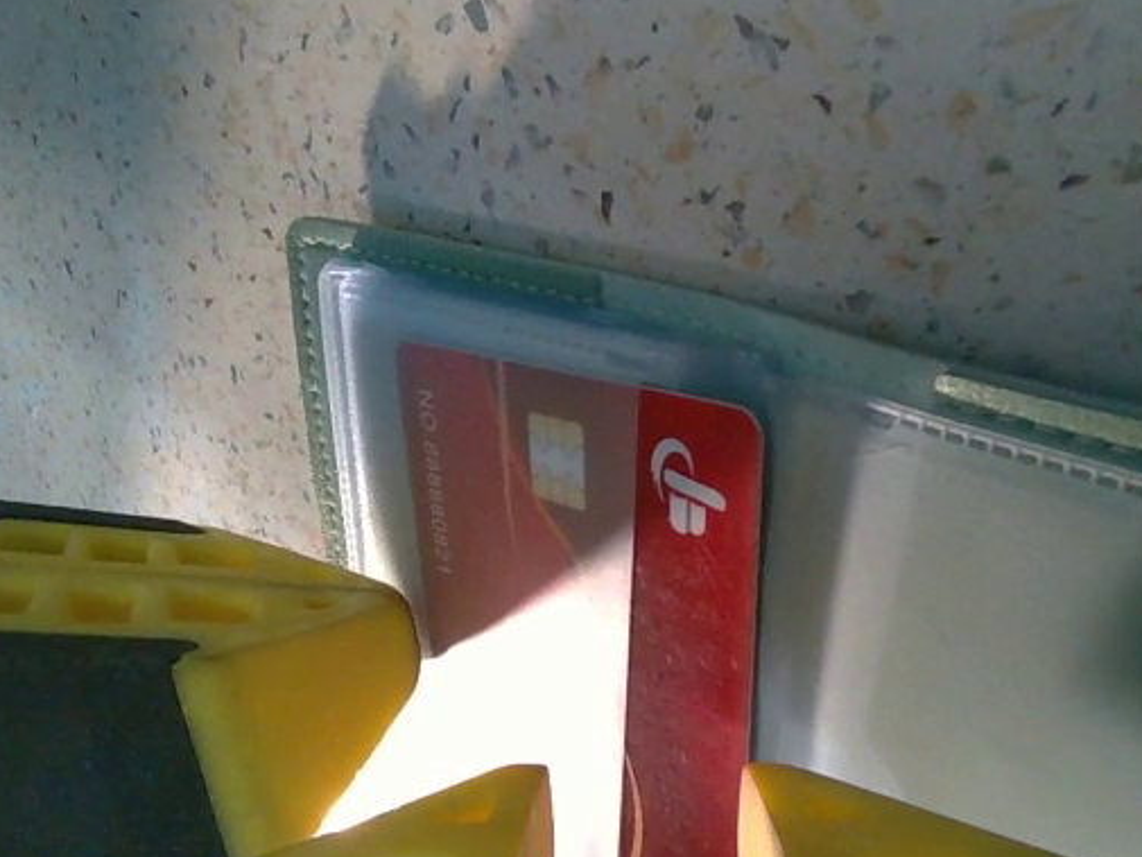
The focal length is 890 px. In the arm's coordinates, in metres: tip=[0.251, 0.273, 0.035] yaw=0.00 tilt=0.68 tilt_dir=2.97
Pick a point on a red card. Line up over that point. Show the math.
Red card: at (686, 677)
Going straight down, the gripper lands at: (726, 735)
Gap right in the image ≈ -0.006 m
Gap up in the image ≈ 0.006 m
Image right, in the arm's axes = (cos(yaw), sin(yaw)) = (cos(0.00), sin(0.00)) = (1.000, 0.000)
Image up, in the arm's axes = (-sin(yaw), cos(yaw)) = (0.000, 1.000)
Move = gap right × image right + gap up × image up = -0.006 × (1.000, 0.000) + 0.006 × (0.000, 1.000) = (-0.006, 0.006) m
New position = tip + move = (0.251, 0.273) + (-0.006, 0.006) = (0.245, 0.279) m
Length of the move = √((-0.006)² + 0.006²) = 0.008 m
Already lined up (within 0.02 m)? 0.008 < 0.02, so yes
